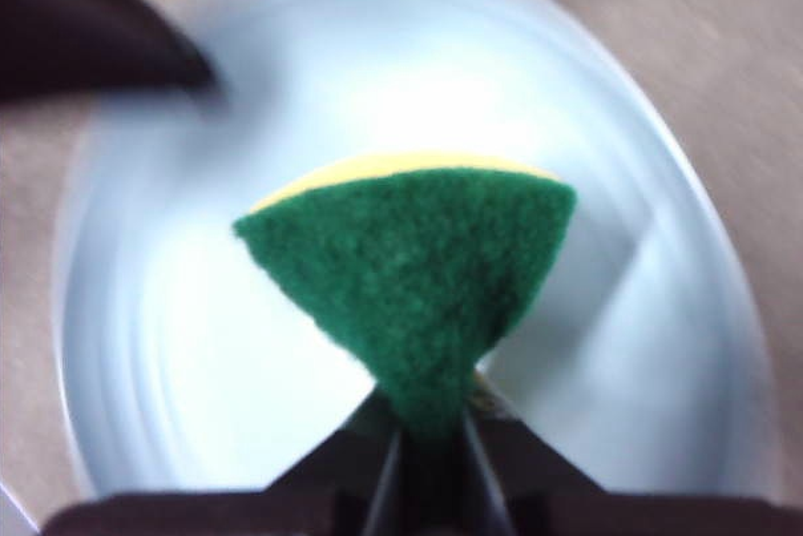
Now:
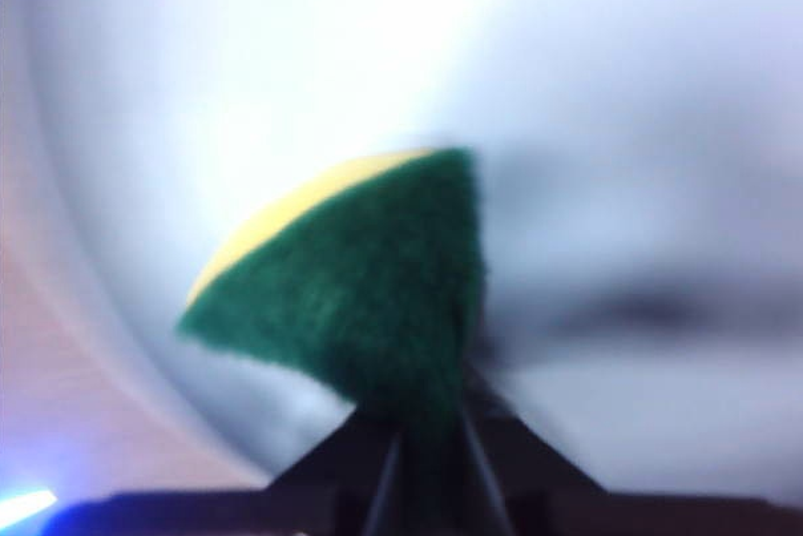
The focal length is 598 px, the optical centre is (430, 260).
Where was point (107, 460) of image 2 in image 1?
out of view
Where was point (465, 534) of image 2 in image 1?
on the gripper
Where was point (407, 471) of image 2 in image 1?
on the gripper
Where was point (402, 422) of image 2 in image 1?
on the gripper
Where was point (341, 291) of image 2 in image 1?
moved
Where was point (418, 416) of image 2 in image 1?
on the gripper
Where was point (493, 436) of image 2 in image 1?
on the gripper
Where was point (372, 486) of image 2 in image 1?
on the gripper
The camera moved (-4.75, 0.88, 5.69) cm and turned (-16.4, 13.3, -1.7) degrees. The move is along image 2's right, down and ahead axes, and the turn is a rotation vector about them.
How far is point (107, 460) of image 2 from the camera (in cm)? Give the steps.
Match in image 1: out of view, so can't triangulate
Depth ≈ 20.9 cm
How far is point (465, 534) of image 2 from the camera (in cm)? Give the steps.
Match in image 1: it moves with the camera, so can't triangulate
Depth ≈ 9.6 cm
